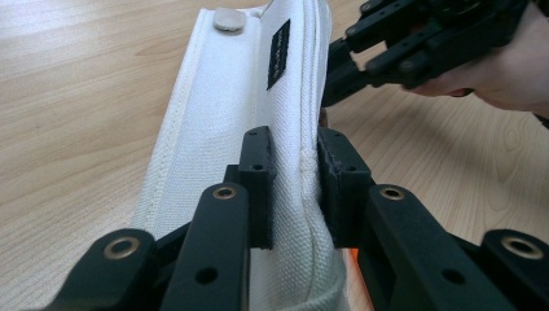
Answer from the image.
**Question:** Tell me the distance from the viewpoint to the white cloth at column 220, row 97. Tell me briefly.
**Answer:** 19.9 cm, roughly.

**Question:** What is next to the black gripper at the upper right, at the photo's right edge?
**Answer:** A person's hand

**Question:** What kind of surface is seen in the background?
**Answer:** A light wood-grain tabletop

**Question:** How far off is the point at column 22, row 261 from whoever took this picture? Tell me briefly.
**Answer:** Looks like 12.8 cm.

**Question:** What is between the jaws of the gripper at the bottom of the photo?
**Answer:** A white woven fabric item

